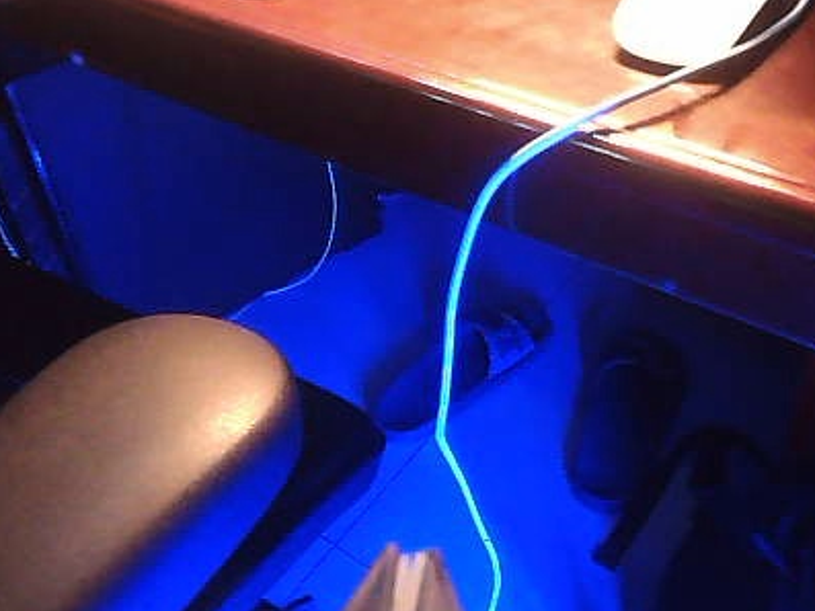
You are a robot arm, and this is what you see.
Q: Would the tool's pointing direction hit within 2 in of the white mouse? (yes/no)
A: no
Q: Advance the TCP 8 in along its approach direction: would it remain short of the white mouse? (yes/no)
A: yes
